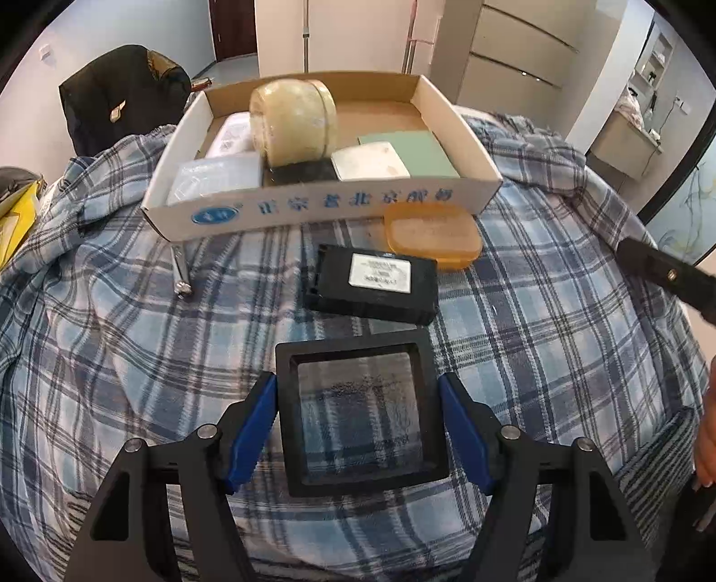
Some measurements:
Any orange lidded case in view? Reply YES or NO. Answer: YES
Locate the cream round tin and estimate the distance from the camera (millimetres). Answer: (x=291, y=119), 145 millimetres
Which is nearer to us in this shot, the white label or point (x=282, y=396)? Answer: point (x=282, y=396)
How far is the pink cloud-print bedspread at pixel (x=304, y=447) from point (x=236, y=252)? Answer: pink cloud-print bedspread not visible
